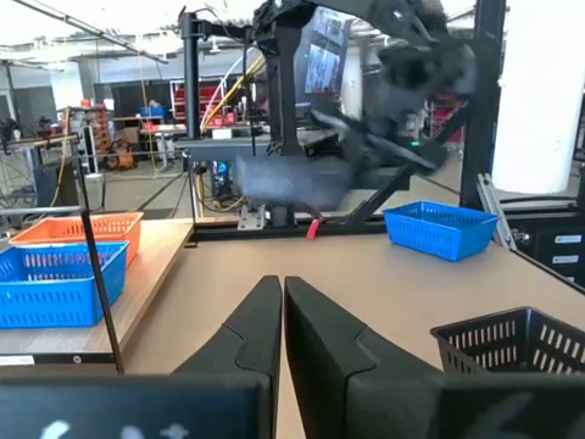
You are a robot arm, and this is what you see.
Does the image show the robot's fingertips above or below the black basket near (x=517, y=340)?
The robot's fingertips appear above the black basket near (x=517, y=340) in the image.

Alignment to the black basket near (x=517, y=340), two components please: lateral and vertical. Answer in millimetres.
The planar move that aligns the end effector with the black basket is 243 mm to the right and 172 mm down.

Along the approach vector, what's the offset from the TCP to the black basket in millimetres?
Moving straight along its axis, the tool tip reaches the level of the black basket after 211 mm.

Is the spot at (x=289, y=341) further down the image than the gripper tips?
Yes.

